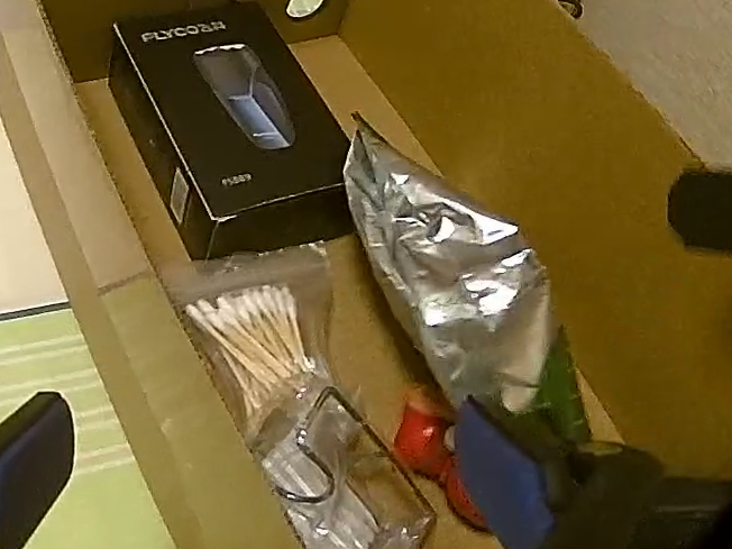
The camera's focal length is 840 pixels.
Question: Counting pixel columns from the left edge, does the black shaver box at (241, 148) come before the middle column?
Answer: yes

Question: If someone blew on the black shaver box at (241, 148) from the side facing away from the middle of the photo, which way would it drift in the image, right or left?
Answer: right

